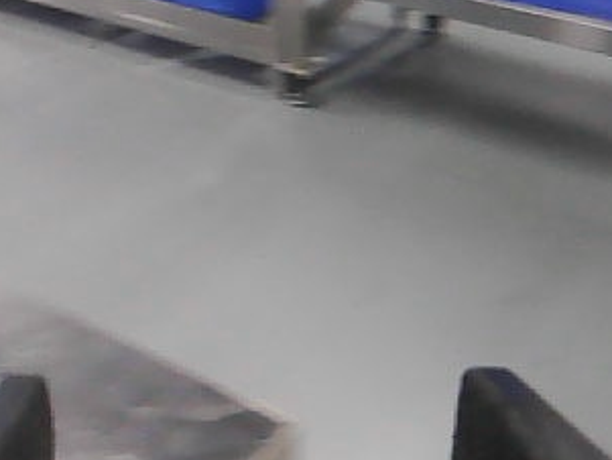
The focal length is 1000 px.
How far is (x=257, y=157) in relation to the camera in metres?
2.306

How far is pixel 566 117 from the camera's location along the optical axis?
8.620 feet

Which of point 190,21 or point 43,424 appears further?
point 190,21

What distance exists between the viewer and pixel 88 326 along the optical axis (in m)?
0.503

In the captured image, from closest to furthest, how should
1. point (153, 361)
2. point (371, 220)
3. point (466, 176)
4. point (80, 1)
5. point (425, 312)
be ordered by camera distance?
point (153, 361) → point (425, 312) → point (371, 220) → point (466, 176) → point (80, 1)

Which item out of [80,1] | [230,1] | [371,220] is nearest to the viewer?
[371,220]

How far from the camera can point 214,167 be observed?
2.253 metres

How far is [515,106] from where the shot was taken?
265.4 cm

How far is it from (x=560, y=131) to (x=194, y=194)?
3.223 ft

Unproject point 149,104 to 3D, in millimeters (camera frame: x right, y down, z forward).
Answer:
(-394, -315, 2498)

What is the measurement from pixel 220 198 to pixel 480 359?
2.240 ft

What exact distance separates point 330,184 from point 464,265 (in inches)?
15.25

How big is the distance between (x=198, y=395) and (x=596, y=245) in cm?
176.6

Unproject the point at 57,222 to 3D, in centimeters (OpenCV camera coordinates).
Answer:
(-50.3, -1.4, 201.4)

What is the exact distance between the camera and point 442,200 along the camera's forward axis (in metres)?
2.206

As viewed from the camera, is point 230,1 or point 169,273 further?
point 230,1

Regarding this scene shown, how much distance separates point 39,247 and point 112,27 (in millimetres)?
1164

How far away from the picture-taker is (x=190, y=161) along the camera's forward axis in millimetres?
2264

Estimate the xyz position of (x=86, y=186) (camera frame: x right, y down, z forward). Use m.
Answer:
(-0.473, -0.094, 2.141)

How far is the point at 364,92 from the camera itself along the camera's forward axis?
2669mm

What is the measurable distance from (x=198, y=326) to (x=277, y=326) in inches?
5.50

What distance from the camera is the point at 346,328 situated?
1.788 meters

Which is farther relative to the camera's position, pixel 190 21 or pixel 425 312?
pixel 190 21
